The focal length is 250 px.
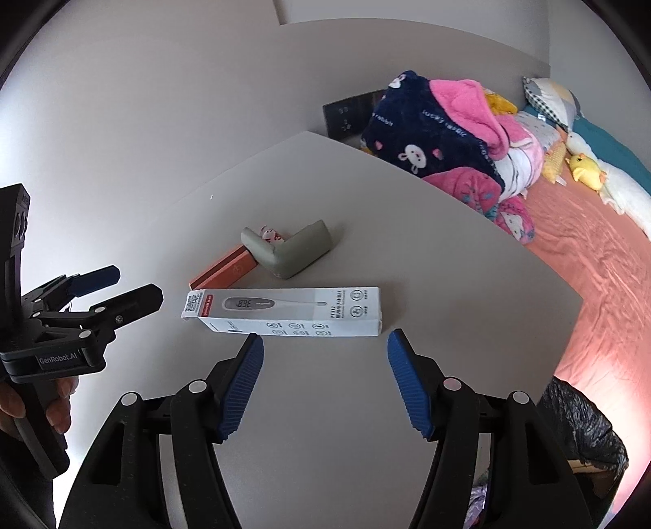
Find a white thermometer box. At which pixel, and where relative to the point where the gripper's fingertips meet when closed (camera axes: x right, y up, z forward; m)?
(285,311), offset (-0.029, 0.010, 0.042)

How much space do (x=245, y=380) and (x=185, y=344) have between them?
5.90 inches

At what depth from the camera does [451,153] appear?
13.28 inches

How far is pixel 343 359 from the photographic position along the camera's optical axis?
172 millimetres

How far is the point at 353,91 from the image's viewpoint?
409mm

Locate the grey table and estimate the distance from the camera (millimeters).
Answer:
[346,407], 152 millimeters

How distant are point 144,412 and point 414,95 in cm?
50.9

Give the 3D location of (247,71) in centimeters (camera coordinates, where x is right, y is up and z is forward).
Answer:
(-12.2, 31.7, 28.2)

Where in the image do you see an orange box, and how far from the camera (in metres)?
(223,270), 0.215 metres

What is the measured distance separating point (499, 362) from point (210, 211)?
0.37m

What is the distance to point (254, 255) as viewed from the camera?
21.9cm

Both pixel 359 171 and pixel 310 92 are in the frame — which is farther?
pixel 310 92

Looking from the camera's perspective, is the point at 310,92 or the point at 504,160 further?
the point at 504,160

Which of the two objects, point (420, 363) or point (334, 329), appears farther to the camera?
point (334, 329)

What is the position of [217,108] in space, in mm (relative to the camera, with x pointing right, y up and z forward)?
(-168, 257, 301)

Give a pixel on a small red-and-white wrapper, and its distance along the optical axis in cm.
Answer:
(269, 234), 21.5 cm

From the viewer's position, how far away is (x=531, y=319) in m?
0.15

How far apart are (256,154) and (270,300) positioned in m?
0.32

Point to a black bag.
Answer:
(582, 431)

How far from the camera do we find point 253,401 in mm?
163

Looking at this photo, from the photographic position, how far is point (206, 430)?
0.06m

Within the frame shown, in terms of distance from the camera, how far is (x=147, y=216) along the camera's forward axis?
1.104 feet

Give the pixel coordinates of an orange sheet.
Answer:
(602, 260)
